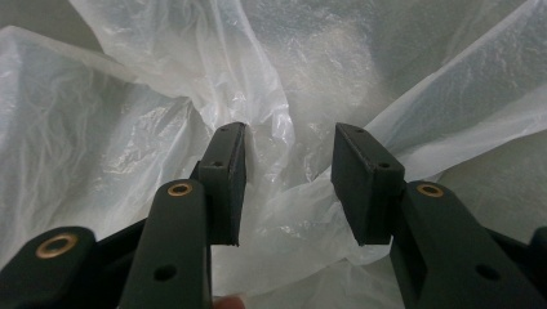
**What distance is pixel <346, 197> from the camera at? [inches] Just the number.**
4.0

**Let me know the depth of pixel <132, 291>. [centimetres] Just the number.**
4.8

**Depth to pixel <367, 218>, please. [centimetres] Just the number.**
8.5

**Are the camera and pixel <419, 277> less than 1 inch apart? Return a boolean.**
False

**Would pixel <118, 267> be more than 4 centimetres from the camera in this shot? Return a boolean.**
True

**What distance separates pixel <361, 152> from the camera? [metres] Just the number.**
0.091

